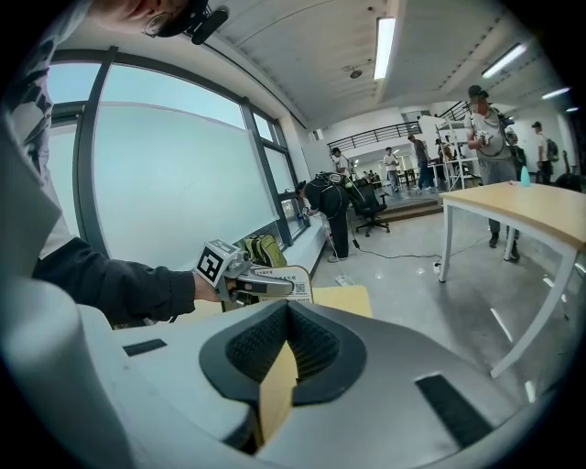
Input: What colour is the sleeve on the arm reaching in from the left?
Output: The sleeve is a dark colour, close to black or navy.
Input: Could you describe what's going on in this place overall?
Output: This is a fisheye view of a bright indoor workspace with large windows along the left and several people standing or working in the background. In the foreground are the pale body and dark, textured fingers of a gripper, and someone nearby is holding a device with a black-and-white square pattern on it. A wooden-topped table stands on the right, with an office chair further back.
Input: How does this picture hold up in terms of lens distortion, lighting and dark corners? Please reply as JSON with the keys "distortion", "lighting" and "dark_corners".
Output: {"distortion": "strong fisheye curve", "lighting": "bright, from windows and ceiling lights", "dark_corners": true}
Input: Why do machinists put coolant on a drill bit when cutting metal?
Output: Coolant carries away heat and reduces friction, which helps the bit stay sharp for longer.
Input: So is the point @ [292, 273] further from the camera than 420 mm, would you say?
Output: no
